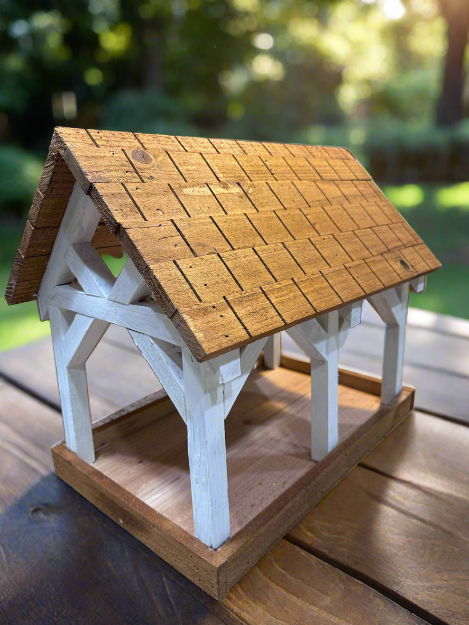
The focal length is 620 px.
more distant of the wooden base platform / the wooden shingle roof near [228, 228]: The wooden base platform
more distant of the surface at [138, 158] / the surface at [180, 471]: The surface at [180, 471]
sensor-to-surface at [58, 310] distance: 23.4 in
the surface at [137, 453] depth from viewpoint: 26.1 in
